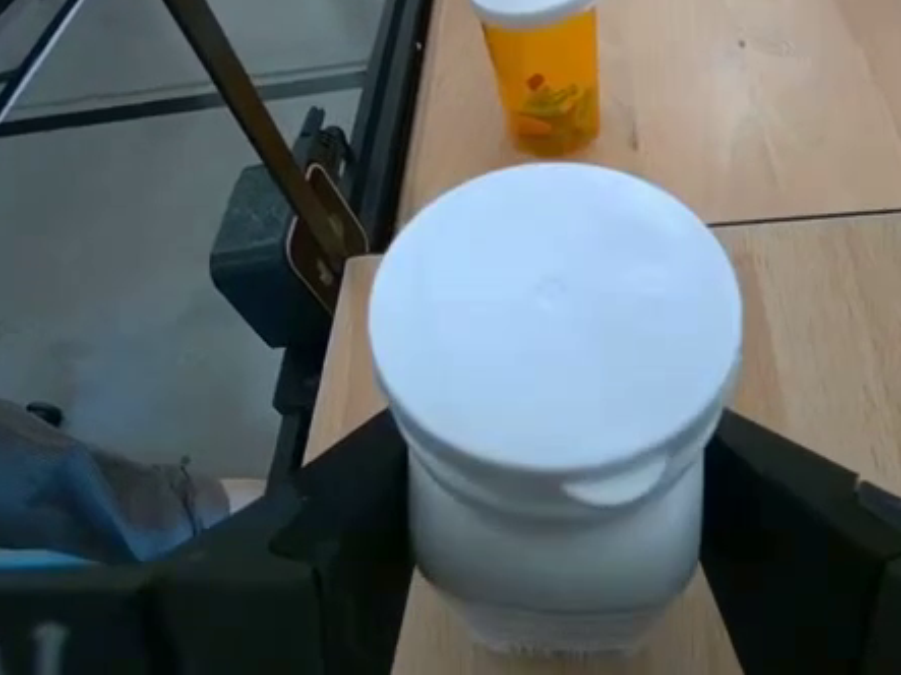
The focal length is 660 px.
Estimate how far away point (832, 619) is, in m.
0.064
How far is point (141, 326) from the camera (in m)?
1.402
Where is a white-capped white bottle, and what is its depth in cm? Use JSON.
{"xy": [552, 391], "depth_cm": 6.6}
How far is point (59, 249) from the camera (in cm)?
161.0
